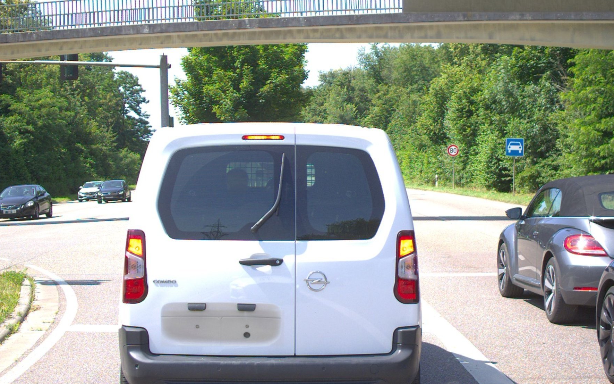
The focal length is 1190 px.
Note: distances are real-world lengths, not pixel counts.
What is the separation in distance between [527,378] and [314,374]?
2.71 m

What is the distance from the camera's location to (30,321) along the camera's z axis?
11966 millimetres

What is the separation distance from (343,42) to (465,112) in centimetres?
3408

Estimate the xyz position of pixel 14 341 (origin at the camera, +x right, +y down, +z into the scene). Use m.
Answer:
(-2.61, 1.33, 10.61)

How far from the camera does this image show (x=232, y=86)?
48798 mm

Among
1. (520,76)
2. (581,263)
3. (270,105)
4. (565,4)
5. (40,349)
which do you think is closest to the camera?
(40,349)

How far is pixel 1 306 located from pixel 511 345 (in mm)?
5238

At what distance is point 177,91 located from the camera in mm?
41863

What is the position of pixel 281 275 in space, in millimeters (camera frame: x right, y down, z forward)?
(-140, 458, 6588)

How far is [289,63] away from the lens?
48.8 metres

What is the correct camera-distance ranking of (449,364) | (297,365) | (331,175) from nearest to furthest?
(297,365) < (331,175) < (449,364)

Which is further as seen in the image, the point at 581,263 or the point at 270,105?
the point at 270,105

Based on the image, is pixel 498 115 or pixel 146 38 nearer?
pixel 146 38

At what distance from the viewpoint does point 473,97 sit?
71.2 meters

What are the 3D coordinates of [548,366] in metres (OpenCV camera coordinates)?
(1.89, 1.35, 9.30)

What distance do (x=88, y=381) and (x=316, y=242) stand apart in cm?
276

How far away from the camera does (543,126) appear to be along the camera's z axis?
56.7m

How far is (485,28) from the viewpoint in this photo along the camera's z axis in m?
36.3

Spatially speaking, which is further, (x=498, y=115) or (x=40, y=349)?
(x=498, y=115)

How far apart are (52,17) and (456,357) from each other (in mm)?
35376

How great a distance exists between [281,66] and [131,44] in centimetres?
1018

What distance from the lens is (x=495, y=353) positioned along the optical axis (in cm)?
1005

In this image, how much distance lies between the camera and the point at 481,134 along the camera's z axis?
70.8 metres
